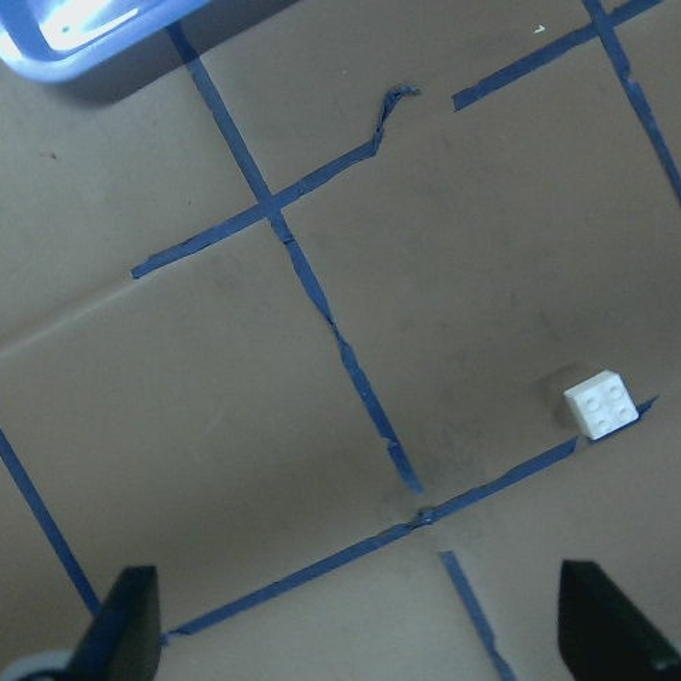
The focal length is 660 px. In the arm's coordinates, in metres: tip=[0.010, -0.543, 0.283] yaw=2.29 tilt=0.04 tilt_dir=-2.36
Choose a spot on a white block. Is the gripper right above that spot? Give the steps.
White block: at (602, 403)
Where the gripper would land: (326, 397)
Gap right in the picture: about 0.177 m
Gap up in the picture: about -0.005 m
Picture right, in the arm's axes = (cos(yaw), sin(yaw)) = (cos(2.29), sin(2.29)) = (-0.659, 0.752)
Picture up, in the arm's axes = (-sin(yaw), cos(yaw)) = (-0.752, -0.659)
Move = gap right * picture right + gap up * picture up = 0.177 * (-0.659, 0.752) + (-0.005) * (-0.752, -0.659) = (-0.113, 0.136) m
New position = tip + move = (0.010, -0.543) + (-0.113, 0.136) = (-0.103, -0.407) m
Distance to move = sqrt((-0.113)^2 + 0.136^2) = 0.177 m
Lined up (within 0.02 m)? 0.177 >= 0.02, so no
